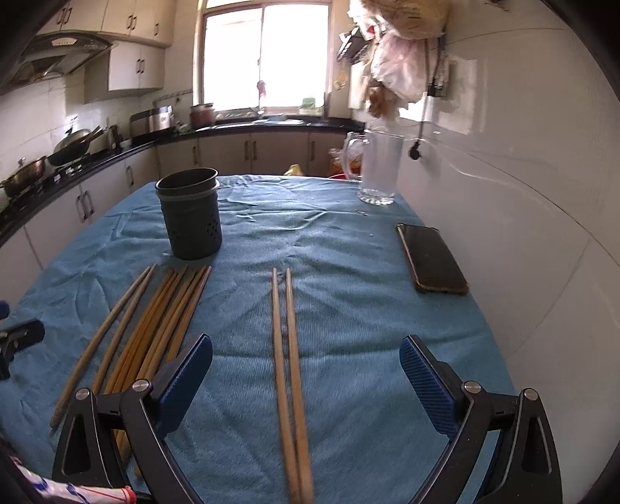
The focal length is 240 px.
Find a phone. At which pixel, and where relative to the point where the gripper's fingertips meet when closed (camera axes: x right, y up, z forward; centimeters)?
[432, 258], offset (17.7, 5.0, 17.2)

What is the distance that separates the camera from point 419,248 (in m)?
0.321

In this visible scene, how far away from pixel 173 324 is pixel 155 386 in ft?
0.499

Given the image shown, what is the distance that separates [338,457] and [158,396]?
125 millimetres

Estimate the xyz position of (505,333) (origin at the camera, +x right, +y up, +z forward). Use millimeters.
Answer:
(335, -110, 282)

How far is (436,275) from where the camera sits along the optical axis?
10.73 inches

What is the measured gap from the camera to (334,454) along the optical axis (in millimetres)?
123

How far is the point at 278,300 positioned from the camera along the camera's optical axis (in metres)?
0.240

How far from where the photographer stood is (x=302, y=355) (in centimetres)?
19.1

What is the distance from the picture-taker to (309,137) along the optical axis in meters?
1.305

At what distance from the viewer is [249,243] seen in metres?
0.322

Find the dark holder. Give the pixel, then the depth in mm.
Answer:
(192, 213), 250 mm

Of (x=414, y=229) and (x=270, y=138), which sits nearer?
(x=414, y=229)

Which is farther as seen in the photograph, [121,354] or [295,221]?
[295,221]

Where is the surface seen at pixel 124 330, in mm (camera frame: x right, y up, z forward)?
(-188, -65, 188)

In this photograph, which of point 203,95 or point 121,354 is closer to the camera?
point 121,354

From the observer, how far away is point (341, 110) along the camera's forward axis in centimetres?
157.3

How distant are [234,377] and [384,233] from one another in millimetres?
304

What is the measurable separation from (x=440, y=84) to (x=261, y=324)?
2.221ft
